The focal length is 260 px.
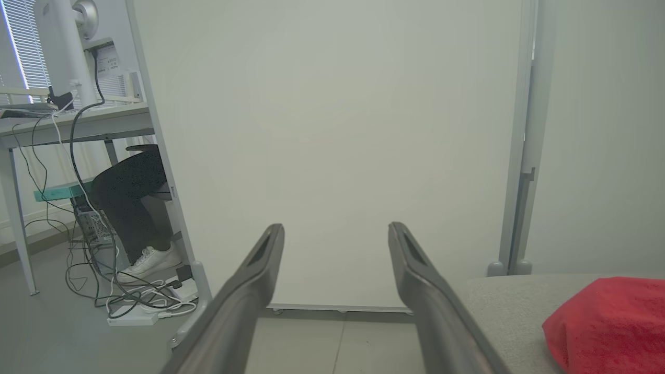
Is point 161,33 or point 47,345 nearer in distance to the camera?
point 161,33

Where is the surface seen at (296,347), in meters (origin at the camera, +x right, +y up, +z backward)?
(-0.107, -0.477, -0.762)

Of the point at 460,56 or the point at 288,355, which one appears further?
the point at 288,355

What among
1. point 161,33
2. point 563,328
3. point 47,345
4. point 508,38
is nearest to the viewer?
point 563,328

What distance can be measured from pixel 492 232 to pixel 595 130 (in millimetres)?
334

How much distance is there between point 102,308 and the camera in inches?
39.86

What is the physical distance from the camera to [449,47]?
58.7 cm

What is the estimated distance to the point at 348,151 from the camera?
68.2 centimetres

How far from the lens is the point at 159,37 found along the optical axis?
66.6 centimetres

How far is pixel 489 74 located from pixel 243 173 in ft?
2.211

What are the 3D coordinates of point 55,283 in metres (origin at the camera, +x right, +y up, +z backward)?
(-1.401, -0.491, -1.233)

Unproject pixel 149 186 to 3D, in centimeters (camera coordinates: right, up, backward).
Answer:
(-89.9, 0.1, -124.8)

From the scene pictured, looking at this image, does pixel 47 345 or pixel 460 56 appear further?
pixel 47 345

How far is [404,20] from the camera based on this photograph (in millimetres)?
580

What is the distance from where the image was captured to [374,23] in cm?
59.1

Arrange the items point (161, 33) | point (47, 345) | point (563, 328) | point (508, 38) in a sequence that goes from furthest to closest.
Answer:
point (47, 345), point (161, 33), point (508, 38), point (563, 328)

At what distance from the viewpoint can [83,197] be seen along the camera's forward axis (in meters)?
1.127

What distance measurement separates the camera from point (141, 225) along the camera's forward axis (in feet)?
4.012

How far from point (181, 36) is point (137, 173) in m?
0.832

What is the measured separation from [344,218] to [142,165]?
1085 mm

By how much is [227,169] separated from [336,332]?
1.971 ft

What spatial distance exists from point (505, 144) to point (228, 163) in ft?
2.392

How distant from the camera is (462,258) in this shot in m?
0.717
